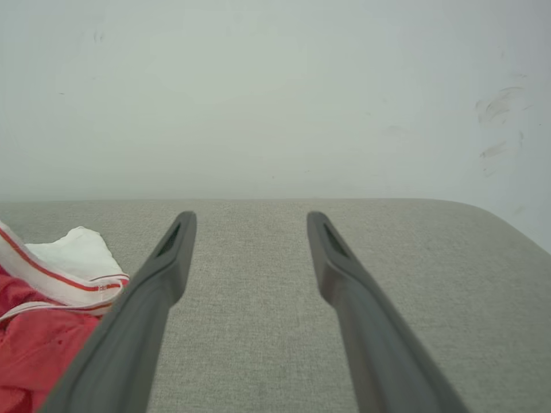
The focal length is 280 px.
Seen from the camera, of the spot at (477, 140) and the garment at (14, 344) the further one is the spot at (477, 140).
Along the camera's viewing axis, the spot at (367, 328) is 2.7 in out.
Between the spot at (263, 189) and the spot at (181, 288), the one that lies farther from the camera is the spot at (263, 189).
Looking through the camera, the spot at (35, 232) is about 13.3 in away.
Of the two, the spot at (486, 111) and the spot at (134, 226), the farther is the spot at (486, 111).
